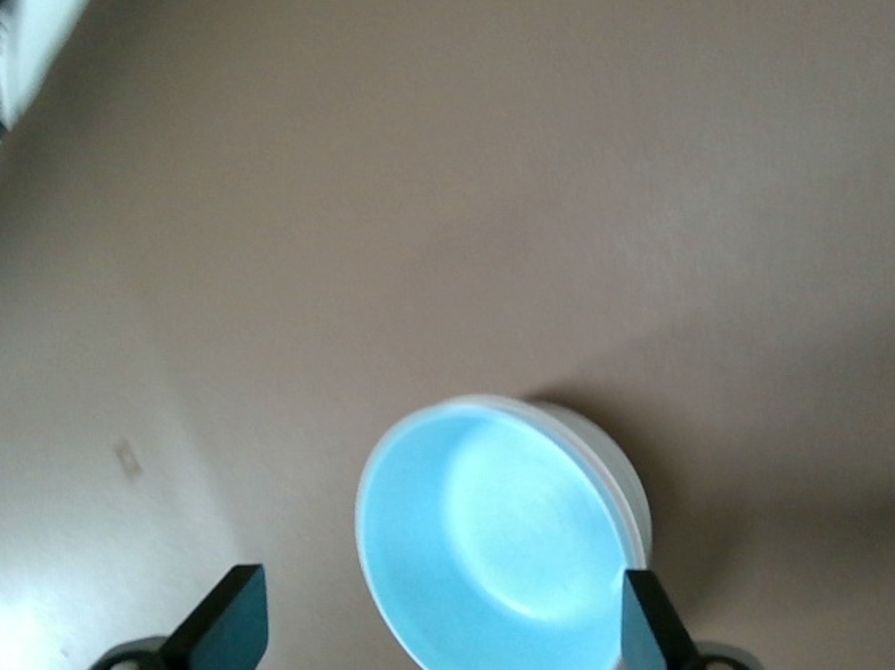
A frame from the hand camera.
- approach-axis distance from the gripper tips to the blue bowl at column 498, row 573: 11.6 centimeters
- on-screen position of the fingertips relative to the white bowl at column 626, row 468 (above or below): below
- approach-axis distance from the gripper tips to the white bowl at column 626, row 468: 9.7 centimeters
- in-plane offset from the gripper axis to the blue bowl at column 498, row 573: right: 1.5 centimeters; down: 5.3 centimeters
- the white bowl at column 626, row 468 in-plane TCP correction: right: 6.8 centimeters; up: 0.2 centimeters
